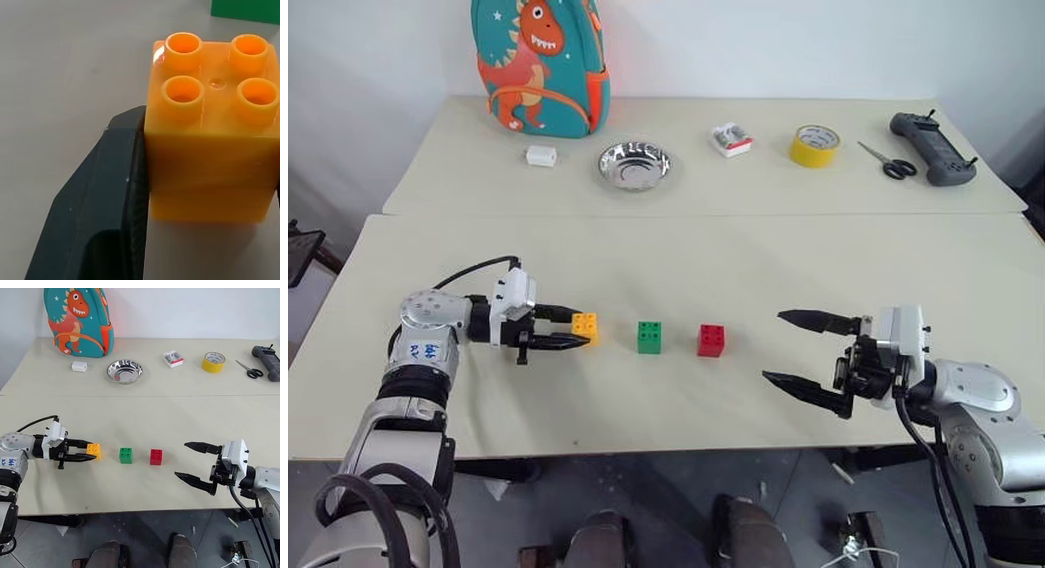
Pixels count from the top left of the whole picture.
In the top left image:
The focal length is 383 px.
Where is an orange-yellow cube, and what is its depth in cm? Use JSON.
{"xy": [217, 141], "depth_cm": 7.7}
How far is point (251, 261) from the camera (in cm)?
8.7
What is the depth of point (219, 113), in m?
0.08
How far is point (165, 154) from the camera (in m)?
0.08
